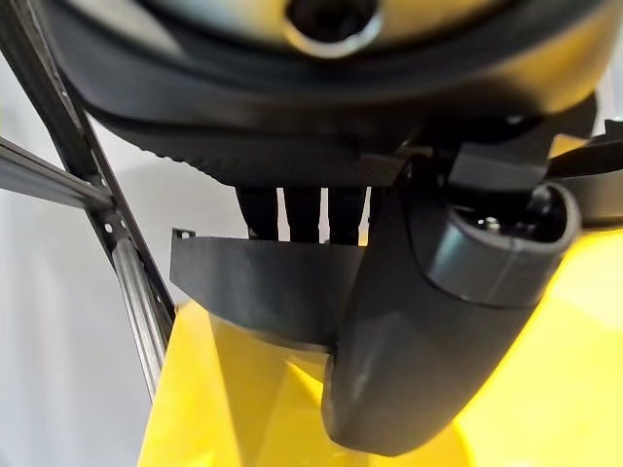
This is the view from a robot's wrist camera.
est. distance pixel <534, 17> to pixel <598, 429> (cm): 14
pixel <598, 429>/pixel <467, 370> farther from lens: pixel <598, 429>
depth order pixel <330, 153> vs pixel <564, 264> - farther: pixel <564, 264>
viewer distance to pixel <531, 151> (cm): 5
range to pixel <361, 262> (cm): 8
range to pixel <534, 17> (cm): 4
